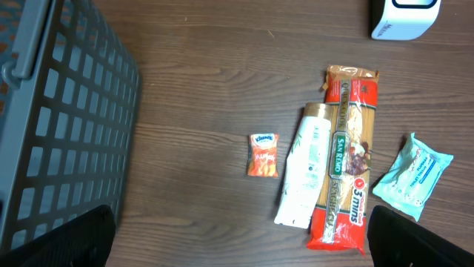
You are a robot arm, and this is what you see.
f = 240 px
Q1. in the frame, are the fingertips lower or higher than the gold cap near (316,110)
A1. lower

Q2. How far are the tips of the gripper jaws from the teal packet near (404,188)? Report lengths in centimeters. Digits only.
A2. 41.2

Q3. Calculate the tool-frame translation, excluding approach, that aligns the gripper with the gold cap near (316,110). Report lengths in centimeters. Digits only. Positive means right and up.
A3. (13.1, -6.8)

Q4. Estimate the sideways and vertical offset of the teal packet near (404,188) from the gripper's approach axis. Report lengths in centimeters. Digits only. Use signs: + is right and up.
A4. (27.6, -18.3)

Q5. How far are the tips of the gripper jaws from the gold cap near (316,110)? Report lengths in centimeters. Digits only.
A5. 34.0

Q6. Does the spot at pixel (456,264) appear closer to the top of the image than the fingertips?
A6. no

